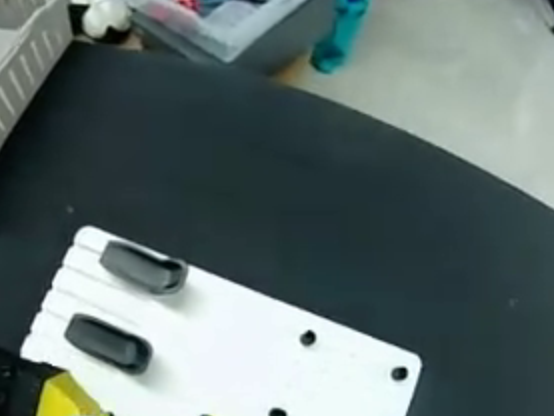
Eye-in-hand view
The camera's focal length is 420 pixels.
When the spot at pixel [373, 59] and the spot at pixel [317, 131] are compared by camera distance, the farther is the spot at pixel [373, 59].
By my estimate, the spot at pixel [399, 9] is 1711 mm from the camera.
Measured point to point, the spot at pixel [373, 59] and the spot at pixel [383, 145] are 1269 mm apart.
By my estimate, the spot at pixel [285, 189] is 366 mm from the camera.
From the viewpoint of this photo, the spot at pixel [151, 271] is 286 mm away.
The distance of the spot at pixel [399, 9] from the spot at pixel [151, 271] is about 1836 mm.
